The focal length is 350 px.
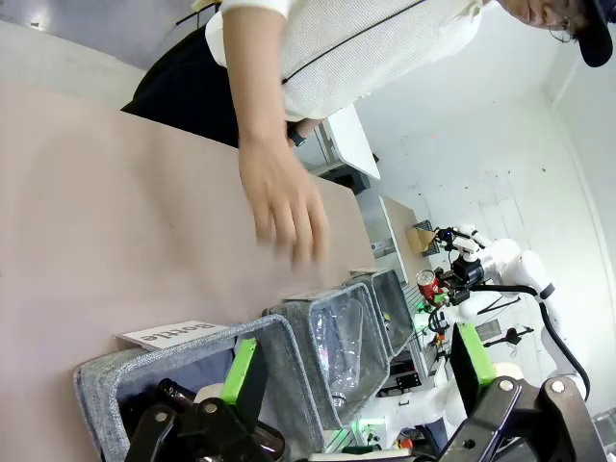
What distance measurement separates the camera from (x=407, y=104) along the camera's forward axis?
326.6 centimetres

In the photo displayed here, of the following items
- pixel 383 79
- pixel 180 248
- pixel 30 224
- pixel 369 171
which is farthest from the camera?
pixel 369 171

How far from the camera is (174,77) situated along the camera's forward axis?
2.009 ft

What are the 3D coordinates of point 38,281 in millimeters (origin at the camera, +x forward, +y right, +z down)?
(259, -267, 31)

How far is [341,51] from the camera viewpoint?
565mm

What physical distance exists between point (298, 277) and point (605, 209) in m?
3.37

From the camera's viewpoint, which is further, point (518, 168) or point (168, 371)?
point (518, 168)

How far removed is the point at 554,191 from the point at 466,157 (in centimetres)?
107.0

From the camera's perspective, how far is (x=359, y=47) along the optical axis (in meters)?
0.56

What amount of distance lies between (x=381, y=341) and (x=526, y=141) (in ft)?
11.47

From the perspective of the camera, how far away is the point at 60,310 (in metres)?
0.27

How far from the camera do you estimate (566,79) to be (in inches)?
92.99

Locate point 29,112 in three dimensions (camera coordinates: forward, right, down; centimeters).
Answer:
(27.4, -32.2, -15.4)

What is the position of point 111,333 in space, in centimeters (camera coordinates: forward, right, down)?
(31.9, -21.7, 9.0)

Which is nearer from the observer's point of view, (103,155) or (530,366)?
(103,155)

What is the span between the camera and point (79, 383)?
0.26 m

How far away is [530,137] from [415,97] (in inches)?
53.71

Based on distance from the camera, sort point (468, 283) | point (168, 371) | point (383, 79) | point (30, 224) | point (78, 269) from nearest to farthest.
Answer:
1. point (30, 224)
2. point (78, 269)
3. point (168, 371)
4. point (383, 79)
5. point (468, 283)

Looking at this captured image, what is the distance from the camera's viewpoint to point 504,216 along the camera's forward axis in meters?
3.28

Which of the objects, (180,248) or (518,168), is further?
(518,168)

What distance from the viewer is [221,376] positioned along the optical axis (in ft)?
1.42

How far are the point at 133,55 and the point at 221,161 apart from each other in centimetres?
164.3

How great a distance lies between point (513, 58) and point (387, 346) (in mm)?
3026
